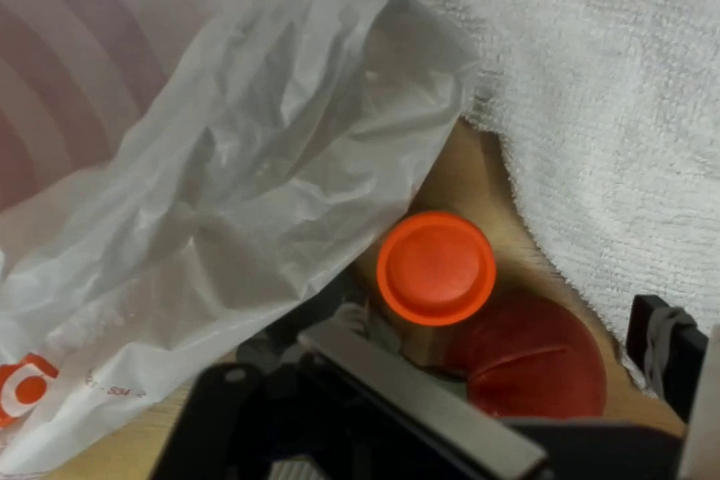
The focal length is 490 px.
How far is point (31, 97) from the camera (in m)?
0.244
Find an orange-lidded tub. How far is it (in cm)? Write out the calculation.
Position in the image: (436, 269)
Endpoints: (376, 271), (495, 265)
Size in the image = √((495 - 376)² + (271 - 265)²) = 119 px
True size ≈ 4.9 cm
Depth = focal length × true size / size in the image = 490 × 4.9 / 119 = 20.2 cm
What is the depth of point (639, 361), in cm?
15.6
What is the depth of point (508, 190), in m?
0.254
